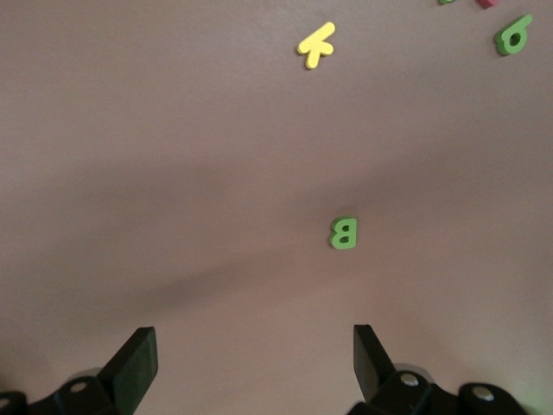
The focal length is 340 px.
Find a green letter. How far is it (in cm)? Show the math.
Pixel: (344, 226)
Opposite edges: (332, 233), (356, 233)
Size in pixels = 356 - 332 = 24 px
True size ~ 2.4 cm
Depth = focal length * true size / size in pixels = 340 * 2.4 / 24 = 34.0 cm
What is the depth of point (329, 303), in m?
0.35
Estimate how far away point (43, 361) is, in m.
0.30
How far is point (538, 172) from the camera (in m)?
0.36
